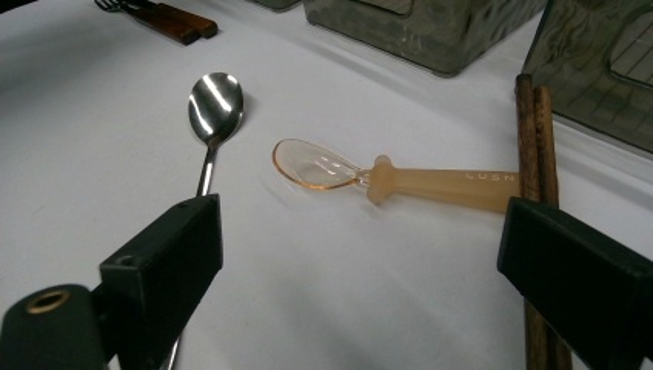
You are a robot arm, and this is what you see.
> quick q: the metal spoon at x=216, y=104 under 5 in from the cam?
no
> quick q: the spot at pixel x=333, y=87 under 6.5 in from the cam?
no
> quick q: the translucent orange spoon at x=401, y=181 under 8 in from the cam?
yes
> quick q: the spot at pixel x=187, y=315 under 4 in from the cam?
yes
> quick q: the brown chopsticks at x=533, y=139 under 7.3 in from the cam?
yes
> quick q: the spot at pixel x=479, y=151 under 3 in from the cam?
no
